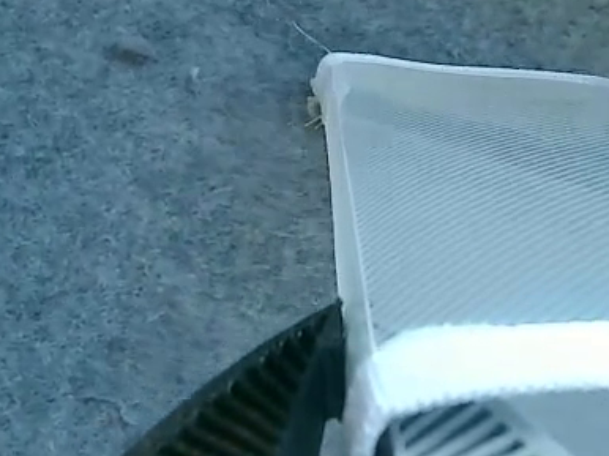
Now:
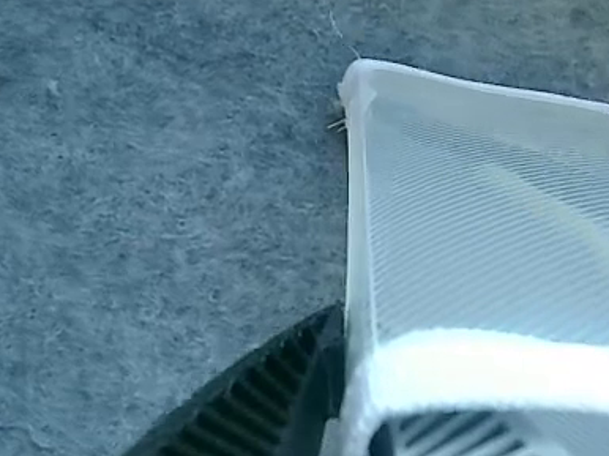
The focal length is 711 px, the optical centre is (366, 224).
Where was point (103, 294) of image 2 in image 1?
[206, 284]
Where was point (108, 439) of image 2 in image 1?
hidden
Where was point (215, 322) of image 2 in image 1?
hidden
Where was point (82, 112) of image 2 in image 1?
[210, 106]
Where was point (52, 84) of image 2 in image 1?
[185, 75]
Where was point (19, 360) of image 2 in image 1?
[119, 337]
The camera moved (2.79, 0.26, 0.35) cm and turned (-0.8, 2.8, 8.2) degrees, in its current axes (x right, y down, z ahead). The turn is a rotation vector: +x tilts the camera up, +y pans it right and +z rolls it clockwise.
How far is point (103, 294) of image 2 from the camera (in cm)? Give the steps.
Same point in image 1: (206, 284)
Lens distortion: small
Without the rotation = (206, 284) rotated by (0.8, -2.8, -8.2) degrees = (179, 300)
Parallax in x = 179 - 103 = 76 px
Pixels from centre = 179 - 366 = -187 px
Depth = (focal length · move right - pixels from centre · move ahead) / parallax = (711 · 2.79 - (-187) · 0.35) / 76 = (1983.69 - (-65.45)) / 76 = 2049.14 / 76 = 27.0 cm
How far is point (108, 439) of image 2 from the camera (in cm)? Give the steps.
Same point in image 1: hidden, so can't triangulate
Estimated depth ≈ 26.5 cm
